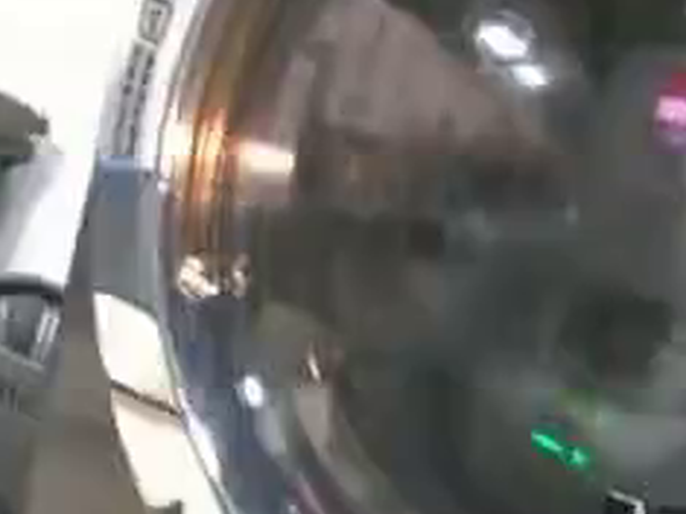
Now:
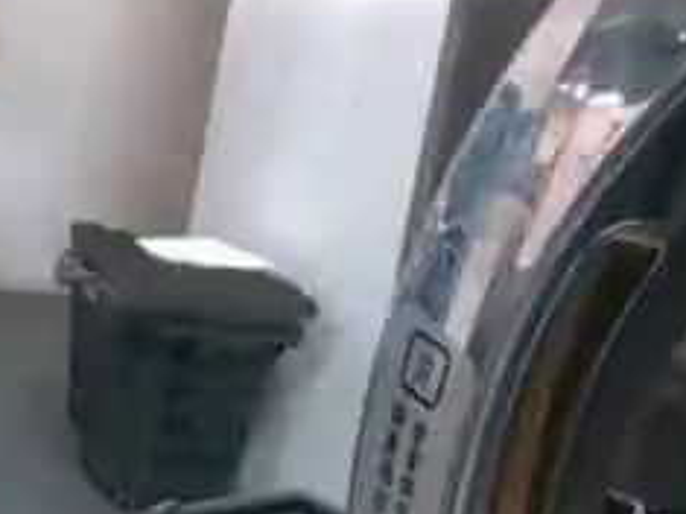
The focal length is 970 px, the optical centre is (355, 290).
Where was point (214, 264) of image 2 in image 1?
out of view
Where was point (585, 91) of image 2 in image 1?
out of view
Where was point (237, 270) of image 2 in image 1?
out of view
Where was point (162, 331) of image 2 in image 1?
out of view
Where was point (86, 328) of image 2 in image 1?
out of view
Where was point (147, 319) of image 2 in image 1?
out of view
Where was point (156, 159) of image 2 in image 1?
out of view
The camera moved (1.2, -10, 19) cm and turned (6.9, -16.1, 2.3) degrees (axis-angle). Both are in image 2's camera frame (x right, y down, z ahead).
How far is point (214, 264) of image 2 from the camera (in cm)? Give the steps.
Match in image 1: out of view, so can't triangulate
Estimated depth ≈ 170.5 cm
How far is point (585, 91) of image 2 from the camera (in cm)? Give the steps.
Match in image 1: out of view, so can't triangulate
Estimated depth ≈ 27.8 cm
